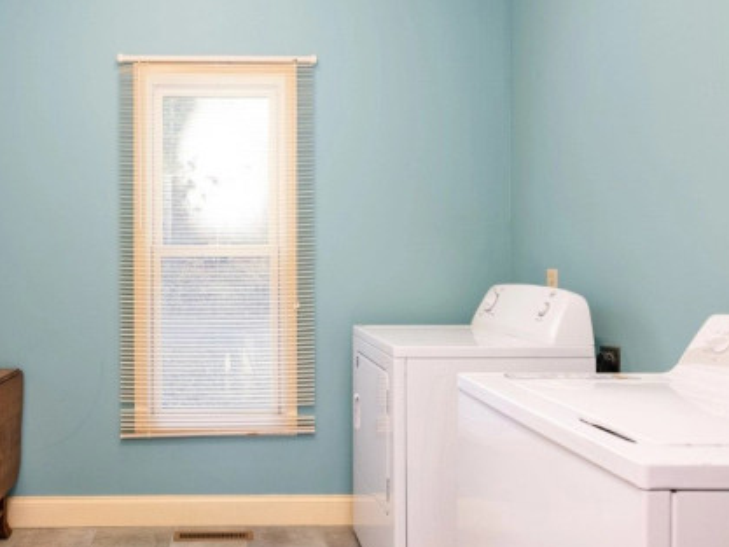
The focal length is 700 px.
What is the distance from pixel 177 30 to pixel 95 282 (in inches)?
44.8

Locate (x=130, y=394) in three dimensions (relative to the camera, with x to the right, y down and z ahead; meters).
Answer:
(-1.01, 0.52, 2.88)

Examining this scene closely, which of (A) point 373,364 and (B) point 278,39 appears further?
(B) point 278,39

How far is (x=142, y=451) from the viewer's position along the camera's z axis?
289 centimetres

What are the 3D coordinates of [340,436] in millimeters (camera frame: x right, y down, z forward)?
(-118, 714, 3070)

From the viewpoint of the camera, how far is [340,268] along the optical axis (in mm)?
3073

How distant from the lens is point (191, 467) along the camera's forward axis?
2935mm

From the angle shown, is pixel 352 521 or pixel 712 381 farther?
pixel 352 521

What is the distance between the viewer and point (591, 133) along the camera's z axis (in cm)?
255

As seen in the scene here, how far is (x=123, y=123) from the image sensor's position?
288 cm

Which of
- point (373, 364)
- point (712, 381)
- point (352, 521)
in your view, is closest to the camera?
point (712, 381)

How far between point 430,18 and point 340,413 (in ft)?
5.78

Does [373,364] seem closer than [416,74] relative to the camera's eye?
Yes

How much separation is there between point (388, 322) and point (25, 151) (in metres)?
1.74

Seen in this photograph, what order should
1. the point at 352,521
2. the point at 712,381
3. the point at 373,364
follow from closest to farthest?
1. the point at 712,381
2. the point at 373,364
3. the point at 352,521

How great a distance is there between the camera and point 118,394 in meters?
2.88

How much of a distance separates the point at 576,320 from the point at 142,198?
1.74 metres

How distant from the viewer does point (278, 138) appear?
3011 mm

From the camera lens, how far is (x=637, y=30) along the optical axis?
2.28 metres

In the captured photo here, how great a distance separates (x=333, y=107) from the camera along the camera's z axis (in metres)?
3.08

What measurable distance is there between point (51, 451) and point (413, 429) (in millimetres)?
1626

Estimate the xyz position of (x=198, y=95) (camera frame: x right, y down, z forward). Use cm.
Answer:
(-72, -76, 295)

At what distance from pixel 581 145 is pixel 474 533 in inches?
62.4
